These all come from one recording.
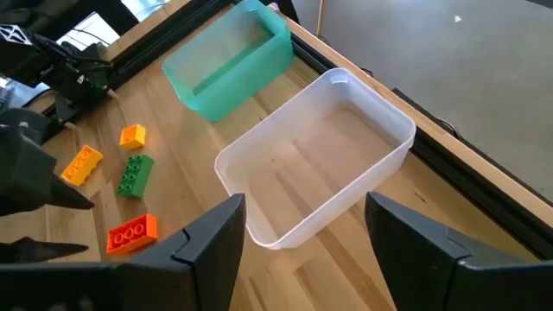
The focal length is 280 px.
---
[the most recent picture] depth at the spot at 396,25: 153 cm
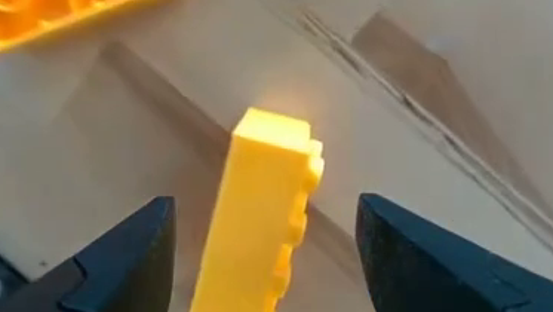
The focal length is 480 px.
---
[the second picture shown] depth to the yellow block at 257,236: 12 cm
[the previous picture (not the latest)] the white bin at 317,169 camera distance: 34 cm
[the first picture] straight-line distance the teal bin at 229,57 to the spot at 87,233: 36 cm
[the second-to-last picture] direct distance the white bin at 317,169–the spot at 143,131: 31 cm
